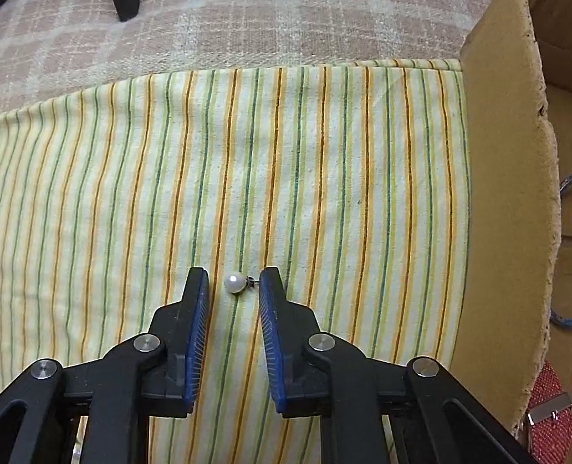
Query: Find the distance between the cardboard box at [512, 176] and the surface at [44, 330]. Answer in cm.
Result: I get 19.7 centimeters.
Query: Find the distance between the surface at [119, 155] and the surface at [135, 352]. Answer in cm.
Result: I get 9.3 centimeters.
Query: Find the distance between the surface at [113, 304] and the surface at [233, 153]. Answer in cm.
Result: I get 8.1 centimeters.
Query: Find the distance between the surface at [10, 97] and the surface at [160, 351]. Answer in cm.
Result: I get 17.6 centimeters.
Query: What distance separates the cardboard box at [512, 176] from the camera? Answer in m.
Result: Its depth is about 0.089 meters.
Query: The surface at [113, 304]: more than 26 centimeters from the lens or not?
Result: Nope
